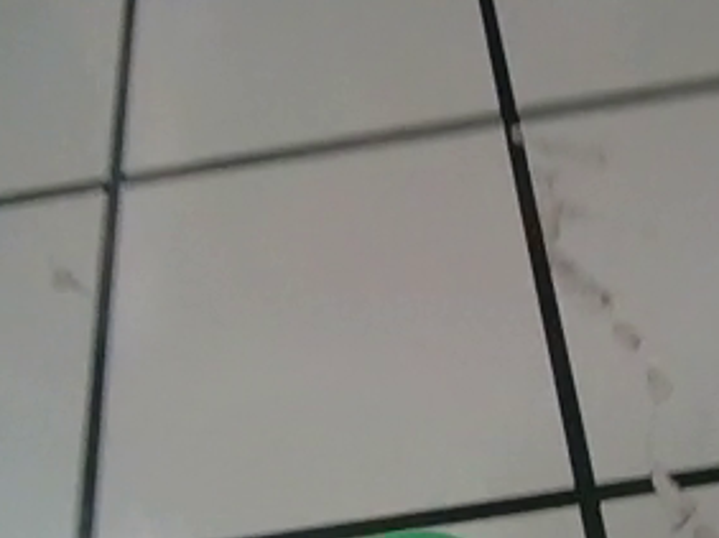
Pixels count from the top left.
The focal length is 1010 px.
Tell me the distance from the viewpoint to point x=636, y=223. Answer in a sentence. Its depth is about 22.4cm.
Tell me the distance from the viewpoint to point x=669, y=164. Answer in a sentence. Its depth is about 23.2cm.
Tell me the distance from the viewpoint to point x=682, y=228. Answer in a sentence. Its depth is about 22.1cm.
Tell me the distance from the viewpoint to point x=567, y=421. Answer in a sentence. Its depth is about 20.0cm.
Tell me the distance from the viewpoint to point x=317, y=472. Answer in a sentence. Its depth is about 20.4cm.
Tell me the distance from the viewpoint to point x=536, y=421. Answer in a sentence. Its depth is about 20.1cm.
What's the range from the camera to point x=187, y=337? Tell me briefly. 22.8cm, roughly.
